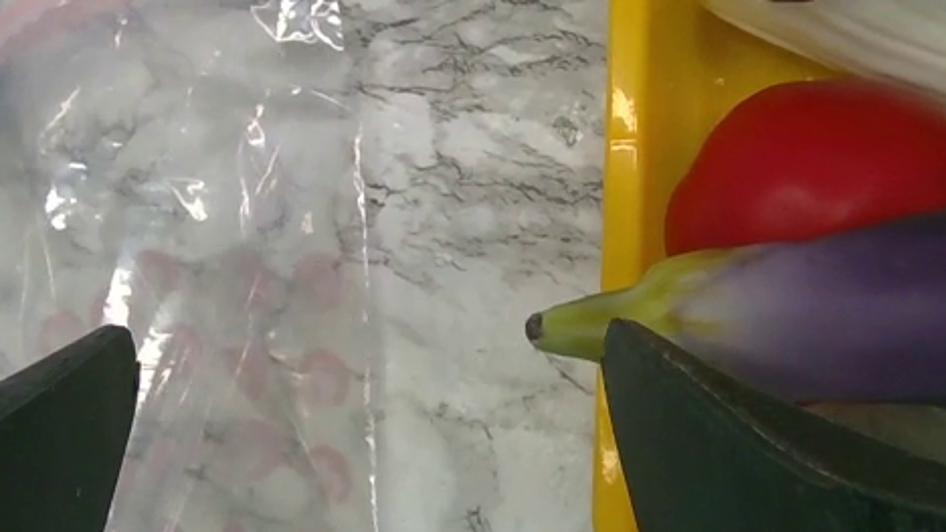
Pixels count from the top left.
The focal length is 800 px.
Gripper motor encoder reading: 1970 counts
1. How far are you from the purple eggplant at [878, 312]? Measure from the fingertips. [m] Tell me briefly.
It measures 0.097 m.
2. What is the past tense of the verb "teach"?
The past tense of "teach" is "taught".
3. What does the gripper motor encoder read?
The gripper motor encoder reads 1970 counts.
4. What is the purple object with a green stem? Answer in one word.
Eggplant
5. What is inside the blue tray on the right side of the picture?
The tray is yellow, not blue, and it holds vegetables or similar produce.
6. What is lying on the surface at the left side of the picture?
It is a clear plastic bag or wrapper with faint reddish marks.
